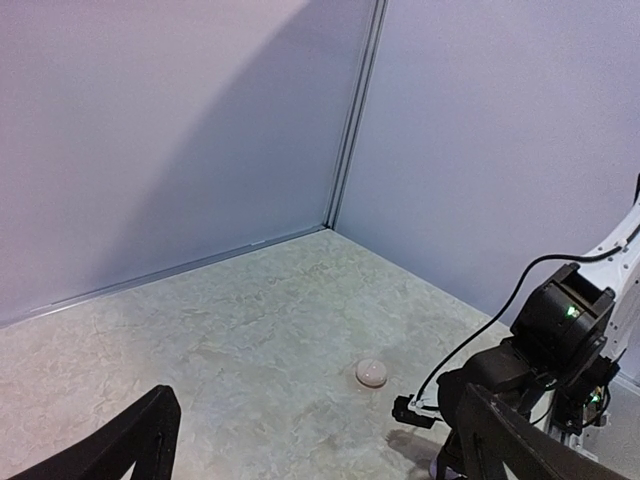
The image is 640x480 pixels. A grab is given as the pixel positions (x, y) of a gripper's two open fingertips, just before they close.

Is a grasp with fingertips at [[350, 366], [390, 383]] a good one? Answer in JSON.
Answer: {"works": true}

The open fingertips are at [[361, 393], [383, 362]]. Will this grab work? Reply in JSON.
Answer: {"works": true}

